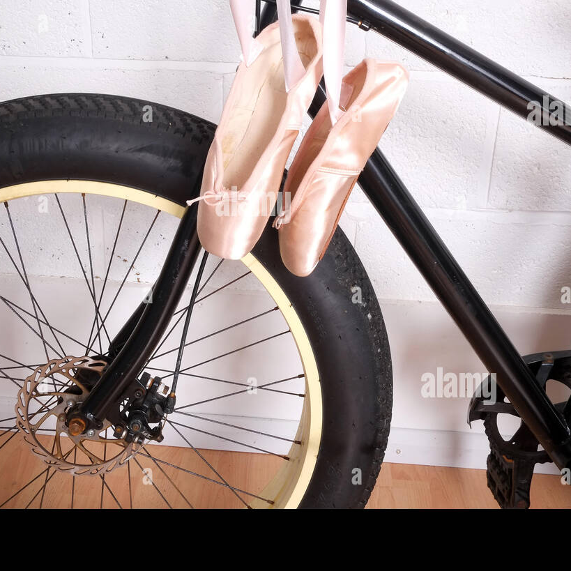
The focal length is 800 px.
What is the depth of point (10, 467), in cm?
122.9
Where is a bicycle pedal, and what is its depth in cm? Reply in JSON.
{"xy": [509, 480], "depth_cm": 95.5}
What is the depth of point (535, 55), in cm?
102.7
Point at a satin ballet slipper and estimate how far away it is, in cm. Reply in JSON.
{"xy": [255, 141], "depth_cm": 77.5}
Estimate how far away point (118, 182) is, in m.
0.850
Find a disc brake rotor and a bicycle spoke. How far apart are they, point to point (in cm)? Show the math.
Disc brake rotor: pixel (53, 413), depth ≈ 92.1 cm
Bicycle spoke: pixel (90, 272), depth ≈ 119.0 cm
Offset across the image ≈ 15.2 cm
Depth offset = 119.0 - 92.1 = 26.9 cm
Straight-line distance = √(offset across the image² + depth offset²) = √(15.2² + 26.9²) = 30.9 cm
